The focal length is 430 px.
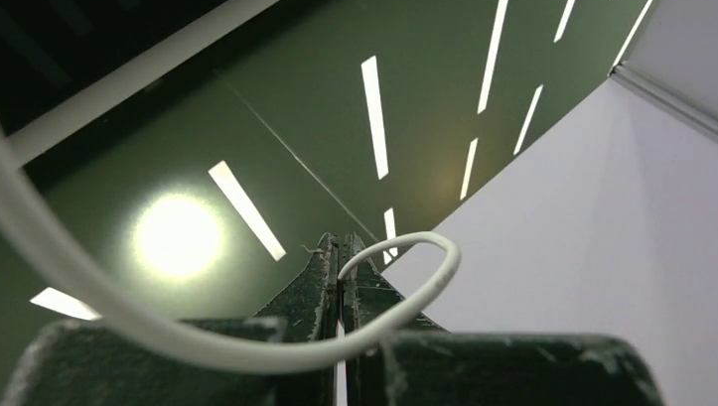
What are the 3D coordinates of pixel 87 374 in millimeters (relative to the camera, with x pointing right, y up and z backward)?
(-20, -13, -32)

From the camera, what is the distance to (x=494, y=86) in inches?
132.90

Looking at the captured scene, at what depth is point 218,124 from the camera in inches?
86.10

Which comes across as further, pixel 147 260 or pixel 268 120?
pixel 268 120

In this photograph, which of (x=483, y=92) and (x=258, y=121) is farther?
(x=483, y=92)

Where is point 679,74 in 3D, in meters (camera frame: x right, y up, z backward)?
(0.655, 0.262, -0.885)

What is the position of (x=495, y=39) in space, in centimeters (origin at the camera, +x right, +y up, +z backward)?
(97.5, 117.7, -307.6)

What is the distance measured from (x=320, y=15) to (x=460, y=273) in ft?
6.263

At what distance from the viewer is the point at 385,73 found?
271.1 centimetres

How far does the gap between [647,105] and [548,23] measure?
9.281 ft

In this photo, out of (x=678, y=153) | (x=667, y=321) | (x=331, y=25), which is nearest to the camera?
(x=667, y=321)

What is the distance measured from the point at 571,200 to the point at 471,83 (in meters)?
2.550

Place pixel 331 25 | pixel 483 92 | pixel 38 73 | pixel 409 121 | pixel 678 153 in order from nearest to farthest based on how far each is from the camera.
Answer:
pixel 678 153, pixel 38 73, pixel 331 25, pixel 409 121, pixel 483 92

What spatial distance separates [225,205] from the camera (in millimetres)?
2064

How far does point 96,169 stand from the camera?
2.020m

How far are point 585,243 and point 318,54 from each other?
1931 mm

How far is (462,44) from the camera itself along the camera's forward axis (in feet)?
9.721

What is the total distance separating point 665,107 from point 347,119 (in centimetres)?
195.0

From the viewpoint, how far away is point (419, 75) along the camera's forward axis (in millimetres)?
2886

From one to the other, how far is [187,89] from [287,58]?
0.561 metres

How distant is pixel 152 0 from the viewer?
185.1 centimetres

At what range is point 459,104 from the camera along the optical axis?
3.266m

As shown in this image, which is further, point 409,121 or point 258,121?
point 409,121
